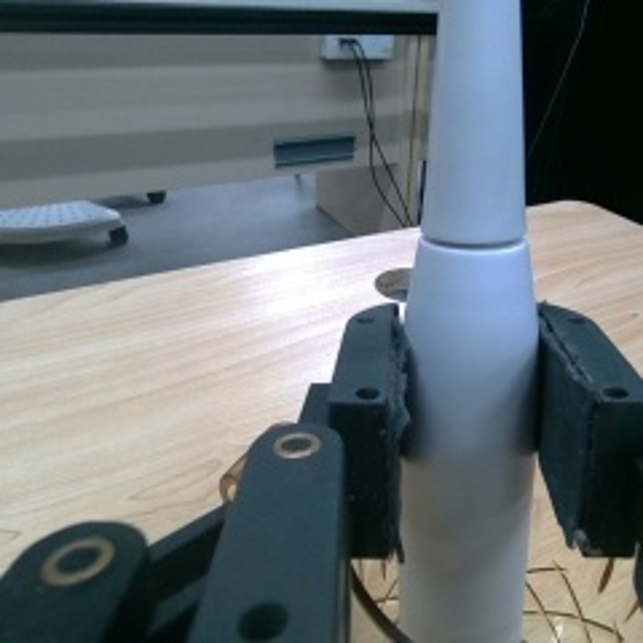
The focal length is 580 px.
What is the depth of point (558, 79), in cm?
122.4
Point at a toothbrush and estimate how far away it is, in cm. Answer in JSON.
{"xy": [478, 269], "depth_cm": 9.0}
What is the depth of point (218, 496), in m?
0.230
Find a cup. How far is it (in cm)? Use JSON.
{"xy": [470, 408], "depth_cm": 9.3}
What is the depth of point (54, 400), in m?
0.272
